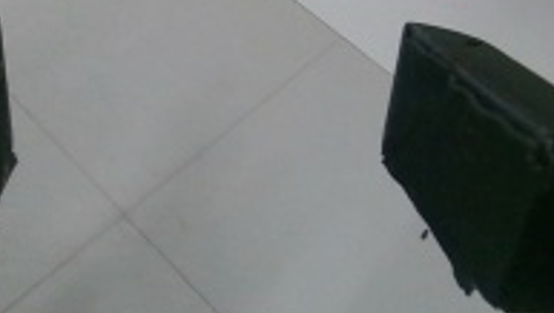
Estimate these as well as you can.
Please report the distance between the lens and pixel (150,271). 15.0 centimeters
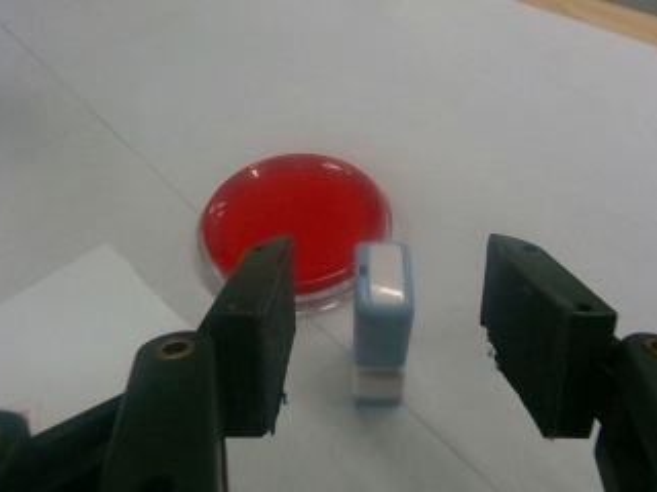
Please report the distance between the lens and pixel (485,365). 15.4 centimeters
